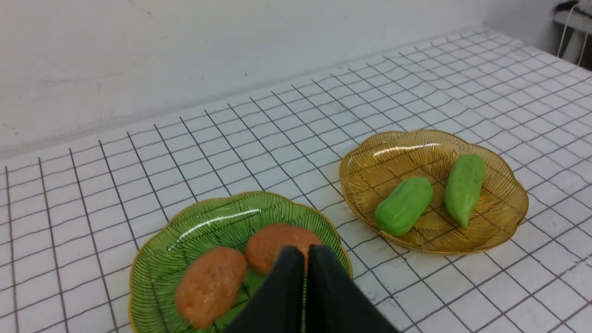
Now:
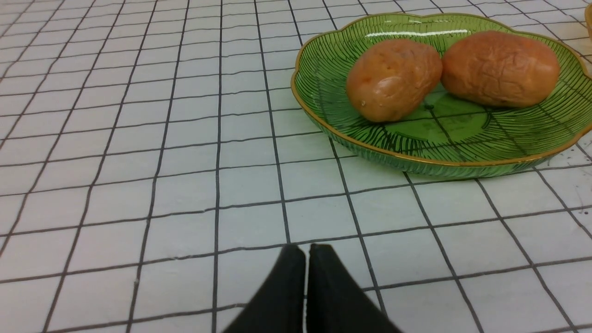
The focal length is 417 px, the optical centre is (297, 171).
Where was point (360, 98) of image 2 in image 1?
[188, 317]
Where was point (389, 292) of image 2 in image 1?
out of view
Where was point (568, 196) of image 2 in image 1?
out of view
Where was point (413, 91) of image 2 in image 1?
[227, 298]
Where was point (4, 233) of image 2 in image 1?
out of view
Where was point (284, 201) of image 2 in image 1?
out of view
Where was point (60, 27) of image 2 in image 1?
out of view
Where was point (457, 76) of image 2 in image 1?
[258, 268]
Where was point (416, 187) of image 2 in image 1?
out of view
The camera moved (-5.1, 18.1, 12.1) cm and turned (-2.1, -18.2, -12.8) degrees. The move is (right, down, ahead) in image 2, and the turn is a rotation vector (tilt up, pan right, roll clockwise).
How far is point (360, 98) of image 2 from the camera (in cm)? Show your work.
In image 1: (188, 317)
Lens distortion: small
Without the rotation = (188, 317) rotated by (2.1, 18.2, 12.8) degrees = (296, 283)
Shift in y = 283 - 98 = 185 px
Pixels from centre = 283 - 171 = 112 px
Depth = (focal length * move down - pixels from centre * move ahead) / shift = (417 * 18.1 - 112 * 12.1) / 185 = (7547.7 - 1355.2) / 185 = 6192.5 / 185 = 33.5 cm
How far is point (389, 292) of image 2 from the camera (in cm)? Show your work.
In image 1: out of view, so can't triangulate
Depth ≈ 24.4 cm
